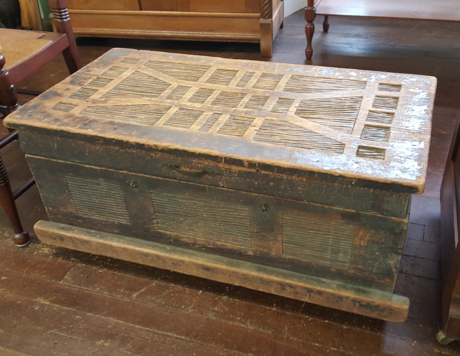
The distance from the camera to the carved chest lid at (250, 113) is 1613 mm.
